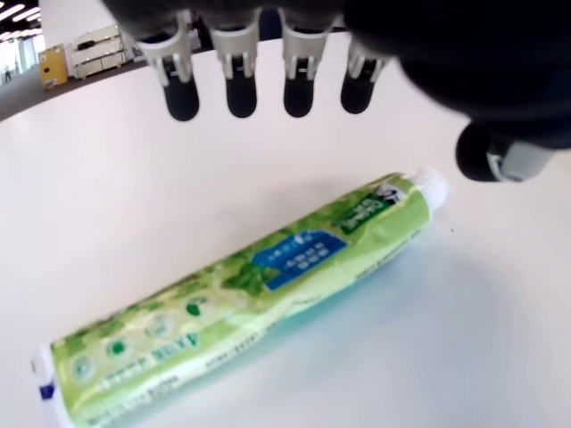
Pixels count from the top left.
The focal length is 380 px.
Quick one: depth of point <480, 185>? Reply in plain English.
Close to 17.2 cm.
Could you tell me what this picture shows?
A dark robotic hand with black-tipped fingers hovers above a green tube, apparently toothpaste, lying on a white surface, with some blurry items in the background.
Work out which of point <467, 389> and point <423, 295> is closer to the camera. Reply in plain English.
Should be point <467, 389>.
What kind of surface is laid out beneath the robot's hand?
It is a smooth, plain white surface, like a tabletop.
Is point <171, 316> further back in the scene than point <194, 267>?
no
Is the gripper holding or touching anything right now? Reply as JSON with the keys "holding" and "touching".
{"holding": null, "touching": null}
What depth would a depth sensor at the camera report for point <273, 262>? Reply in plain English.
Depth: 11.5 cm.
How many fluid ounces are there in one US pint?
16 fluid ounces
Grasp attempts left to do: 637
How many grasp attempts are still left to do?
637 grasp attempts
